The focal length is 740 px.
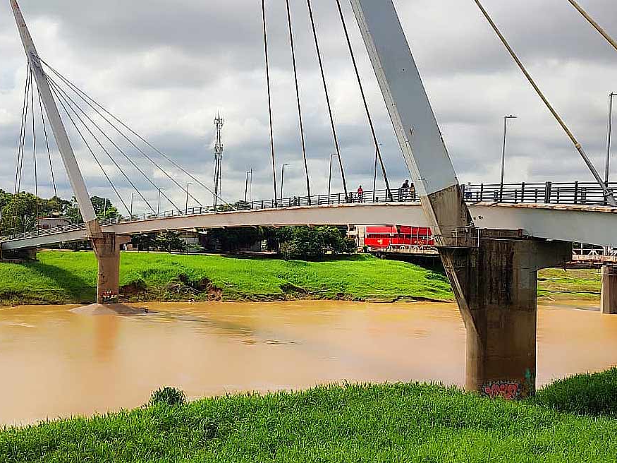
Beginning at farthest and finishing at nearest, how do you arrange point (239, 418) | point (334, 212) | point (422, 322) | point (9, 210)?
point (9, 210), point (422, 322), point (334, 212), point (239, 418)

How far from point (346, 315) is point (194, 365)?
20418 mm

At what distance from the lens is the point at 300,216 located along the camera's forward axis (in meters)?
31.1

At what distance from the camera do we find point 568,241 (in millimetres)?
18433

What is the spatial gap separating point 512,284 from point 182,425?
9.50 meters

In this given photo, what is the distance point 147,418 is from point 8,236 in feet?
151

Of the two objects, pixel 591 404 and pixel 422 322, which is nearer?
pixel 591 404

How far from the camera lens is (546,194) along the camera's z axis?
1985cm

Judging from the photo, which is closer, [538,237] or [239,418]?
[239,418]

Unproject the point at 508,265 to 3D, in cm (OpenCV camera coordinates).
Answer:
(523, 88, 1960)

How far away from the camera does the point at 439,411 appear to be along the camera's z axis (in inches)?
625

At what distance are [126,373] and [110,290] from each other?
22517mm

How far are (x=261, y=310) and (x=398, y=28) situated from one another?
30021mm

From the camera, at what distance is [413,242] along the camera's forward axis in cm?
7437

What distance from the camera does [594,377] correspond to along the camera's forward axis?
795 inches

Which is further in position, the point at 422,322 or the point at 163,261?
the point at 163,261

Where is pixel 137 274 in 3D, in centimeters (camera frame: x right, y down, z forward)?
(-1201, 300, 5184)

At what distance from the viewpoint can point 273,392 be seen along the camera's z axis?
19.8 meters

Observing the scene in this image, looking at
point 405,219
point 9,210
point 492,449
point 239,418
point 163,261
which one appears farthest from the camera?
point 9,210

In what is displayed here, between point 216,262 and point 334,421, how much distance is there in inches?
1694

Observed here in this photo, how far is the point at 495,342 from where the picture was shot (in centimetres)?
1949

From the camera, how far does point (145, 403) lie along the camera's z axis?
64.1 feet

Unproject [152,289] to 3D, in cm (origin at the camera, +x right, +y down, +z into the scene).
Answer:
(-1077, 397, 5095)
